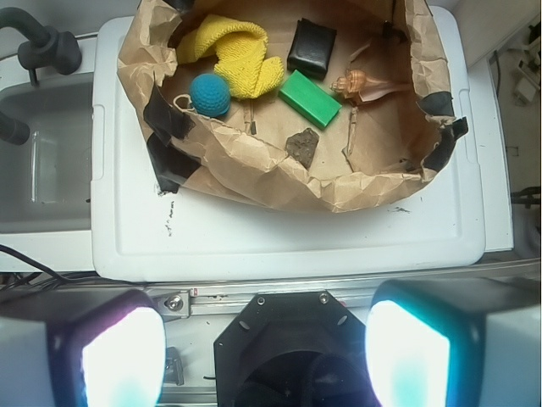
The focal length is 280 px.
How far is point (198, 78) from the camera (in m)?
0.267
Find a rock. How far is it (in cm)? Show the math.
Position in the image: (302, 146)
Edge pixels: (292, 135), (314, 153)
Apparent size = √((314 − 292)² + (153 − 135)²) = 28 px
True size ≈ 2.8 cm
Depth = focal length × true size ÷ apparent size = 280 × 2.8 ÷ 28 = 28.0 cm
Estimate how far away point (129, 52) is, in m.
0.207
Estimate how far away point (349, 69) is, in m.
0.301
